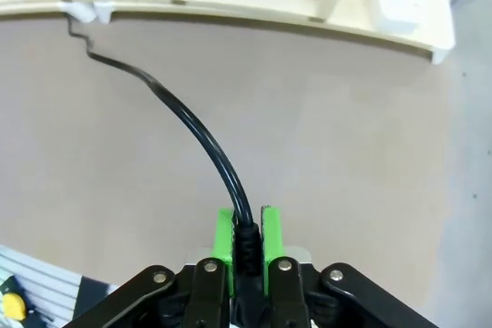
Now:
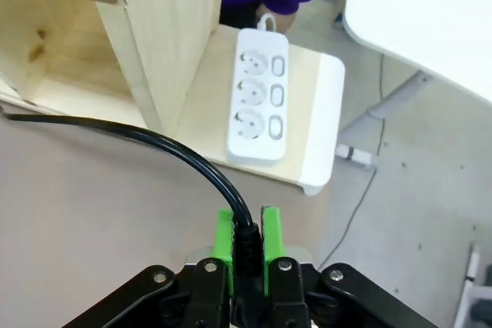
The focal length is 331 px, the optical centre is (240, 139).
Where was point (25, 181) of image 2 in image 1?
[174, 84]
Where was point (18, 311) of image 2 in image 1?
[181, 221]
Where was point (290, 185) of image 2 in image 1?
[418, 55]
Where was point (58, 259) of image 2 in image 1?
[225, 151]
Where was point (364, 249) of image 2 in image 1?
[441, 157]
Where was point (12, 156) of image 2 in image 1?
[153, 64]
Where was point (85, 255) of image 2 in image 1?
[253, 141]
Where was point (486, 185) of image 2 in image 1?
out of view
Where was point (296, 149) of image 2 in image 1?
[423, 20]
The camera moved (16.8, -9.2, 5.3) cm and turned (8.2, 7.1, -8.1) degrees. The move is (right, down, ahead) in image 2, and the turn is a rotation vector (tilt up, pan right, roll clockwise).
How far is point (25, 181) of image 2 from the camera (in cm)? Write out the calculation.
In image 1: (174, 84)
Lens distortion: too large to triangulate
Estimated depth: about 41.0 cm
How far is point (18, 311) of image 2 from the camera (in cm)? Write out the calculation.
In image 1: (181, 221)
Lens distortion: too large to triangulate
Estimated depth: about 35.5 cm
